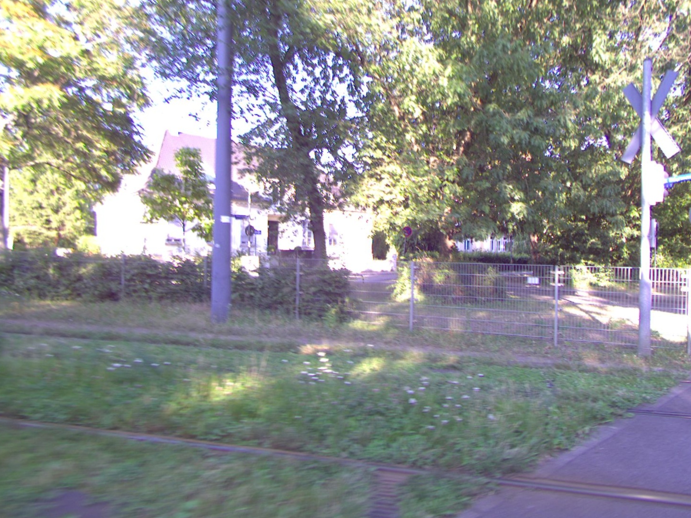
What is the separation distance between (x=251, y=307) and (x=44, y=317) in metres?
4.35

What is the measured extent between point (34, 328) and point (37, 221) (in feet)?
117

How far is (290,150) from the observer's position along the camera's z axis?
10.1 metres

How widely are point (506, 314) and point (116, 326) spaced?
814 centimetres

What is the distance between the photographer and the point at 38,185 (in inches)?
1548

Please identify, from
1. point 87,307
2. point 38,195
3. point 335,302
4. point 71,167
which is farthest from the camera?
point 38,195

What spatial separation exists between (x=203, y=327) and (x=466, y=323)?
5.21m

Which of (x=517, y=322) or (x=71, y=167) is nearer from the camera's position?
(x=517, y=322)

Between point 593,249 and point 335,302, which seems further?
point 593,249

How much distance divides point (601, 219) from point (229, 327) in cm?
2153

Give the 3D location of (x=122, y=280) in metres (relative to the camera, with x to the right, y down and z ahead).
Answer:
(-5.70, 0.53, 12.20)

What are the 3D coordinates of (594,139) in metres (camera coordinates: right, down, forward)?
(7.14, -3.28, 13.36)

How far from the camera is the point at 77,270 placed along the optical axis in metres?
12.9

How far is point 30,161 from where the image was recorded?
18443mm

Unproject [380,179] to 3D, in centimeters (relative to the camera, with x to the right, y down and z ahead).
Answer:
(83, -181, 1111)

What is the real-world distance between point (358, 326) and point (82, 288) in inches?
322

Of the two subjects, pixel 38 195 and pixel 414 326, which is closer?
pixel 414 326

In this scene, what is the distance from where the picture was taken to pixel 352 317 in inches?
397

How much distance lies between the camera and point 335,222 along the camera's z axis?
41.3 metres

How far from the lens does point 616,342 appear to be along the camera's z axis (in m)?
7.74

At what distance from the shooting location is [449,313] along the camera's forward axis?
10785 millimetres

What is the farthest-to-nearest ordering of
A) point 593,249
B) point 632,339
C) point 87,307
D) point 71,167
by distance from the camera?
1. point 593,249
2. point 71,167
3. point 87,307
4. point 632,339

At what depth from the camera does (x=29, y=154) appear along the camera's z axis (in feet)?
71.5
